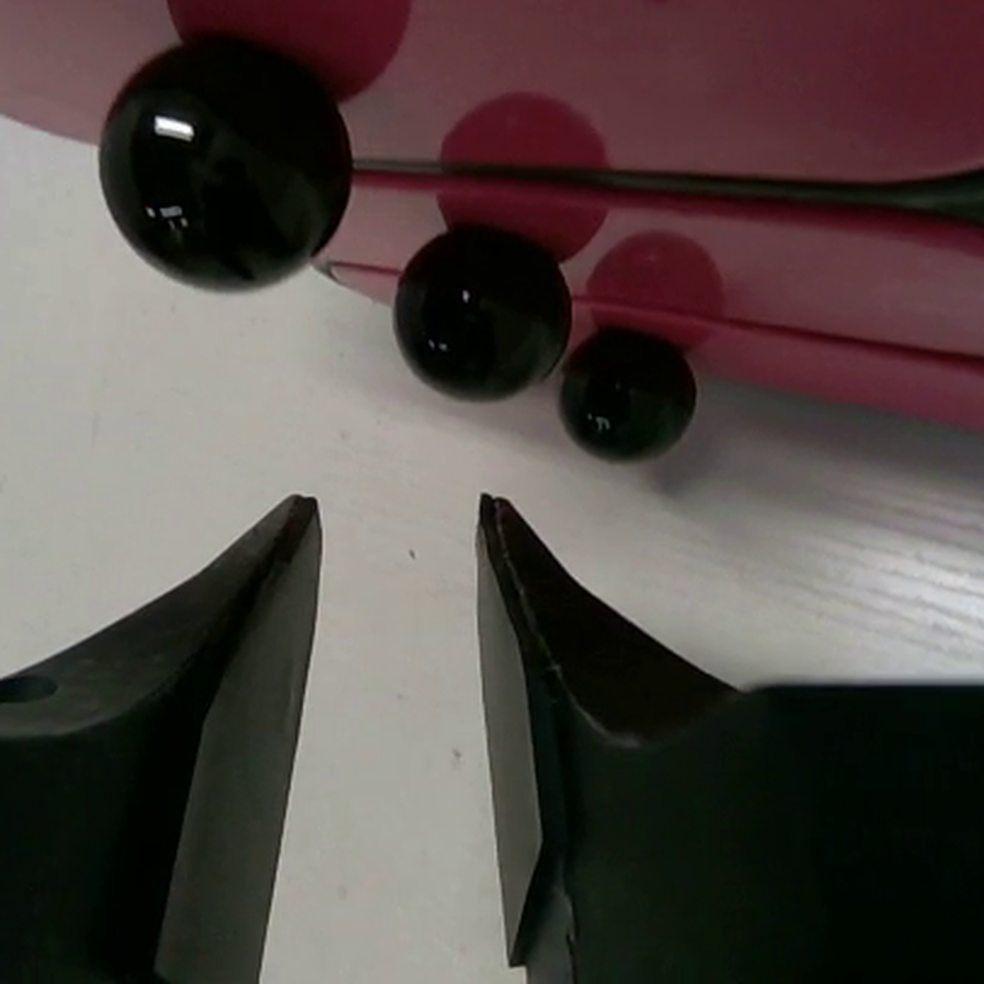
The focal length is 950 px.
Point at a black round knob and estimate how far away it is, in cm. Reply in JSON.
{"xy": [224, 161], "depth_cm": 10.7}
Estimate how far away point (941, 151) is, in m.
0.085
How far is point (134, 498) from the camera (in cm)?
35.6
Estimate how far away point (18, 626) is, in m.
0.381
